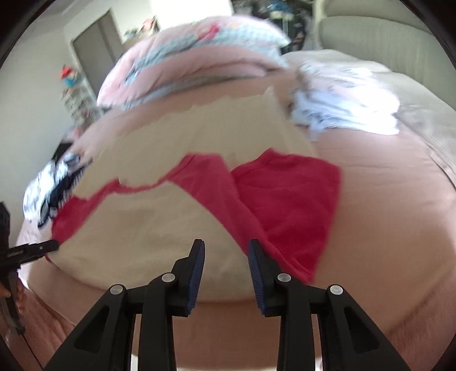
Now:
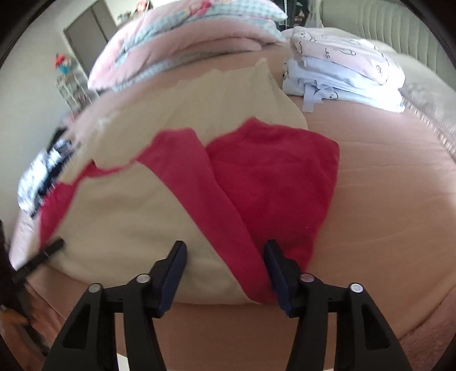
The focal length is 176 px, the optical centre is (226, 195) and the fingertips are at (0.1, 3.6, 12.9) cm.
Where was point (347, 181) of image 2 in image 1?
[348, 200]
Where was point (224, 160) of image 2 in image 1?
[247, 184]
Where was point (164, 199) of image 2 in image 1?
[197, 215]
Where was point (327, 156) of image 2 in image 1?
[332, 179]
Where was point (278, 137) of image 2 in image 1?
[293, 164]
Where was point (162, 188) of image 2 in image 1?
[195, 205]
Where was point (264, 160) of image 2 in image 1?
[281, 184]
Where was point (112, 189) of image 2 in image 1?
[139, 205]
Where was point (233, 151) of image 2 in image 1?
[255, 176]
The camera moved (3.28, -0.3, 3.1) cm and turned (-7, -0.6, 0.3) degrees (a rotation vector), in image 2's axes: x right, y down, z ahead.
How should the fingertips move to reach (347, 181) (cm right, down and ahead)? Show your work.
In image 1: (348, 200)
Lens distortion: too large to triangulate
Estimated depth ≈ 14.5 cm
Right of the camera ≈ 12.1 cm
Down from the camera ≈ -1.4 cm
From the fingertips = (right, down, depth) − fingertips = (12.1, -1.4, 14.5) − (0.1, 3.6, 12.9) = (12.0, -5.0, 1.6) cm
Is that point where the fingertips would close? no
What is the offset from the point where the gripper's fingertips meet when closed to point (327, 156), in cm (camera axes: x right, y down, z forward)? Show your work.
In image 1: (332, 179)
Lens distortion: too large to triangulate
Estimated depth ≈ 14.4 cm
Right of the camera ≈ 9.6 cm
Down from the camera ≈ -3.7 cm
From the fingertips = (right, down, depth) − fingertips = (9.6, -3.7, 14.4) − (0.1, 3.6, 12.9) = (9.5, -7.3, 1.5) cm
Is that point where the fingertips would close? no
